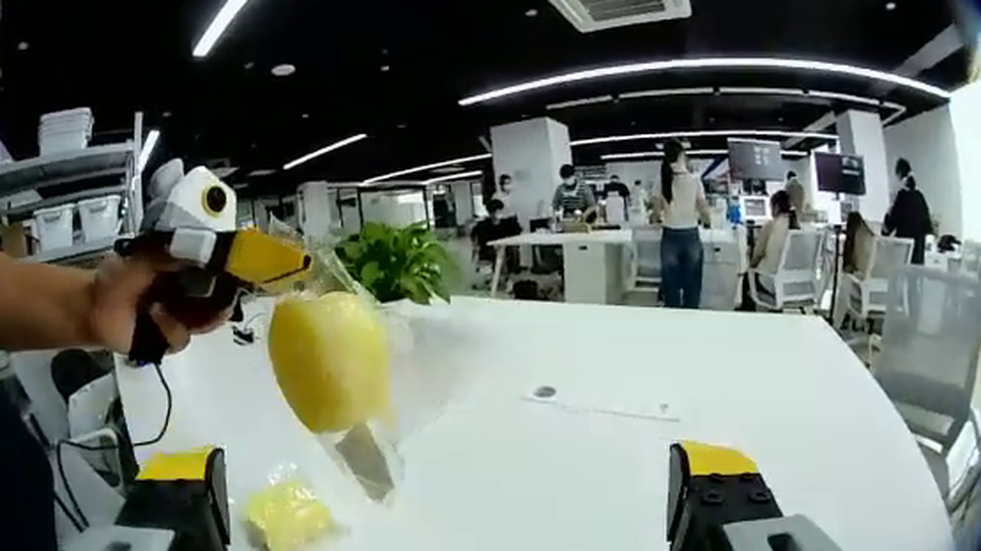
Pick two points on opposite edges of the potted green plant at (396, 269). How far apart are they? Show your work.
Physical span: about 17.1 cm
Edge pixels: (396, 228), (396, 301)
Apparent span = 301 - 228 = 73 px
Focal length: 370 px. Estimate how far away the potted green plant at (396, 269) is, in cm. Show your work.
Distance = focal length * physical span / apparent span = 370 * 17.1 / 73 = 86.7 cm
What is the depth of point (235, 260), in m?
0.197
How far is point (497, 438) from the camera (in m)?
0.507
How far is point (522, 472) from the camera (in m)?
0.424
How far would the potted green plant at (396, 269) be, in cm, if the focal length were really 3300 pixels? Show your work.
Distance = focal length * physical span / apparent span = 3300 * 17.1 / 73 = 773.0 cm
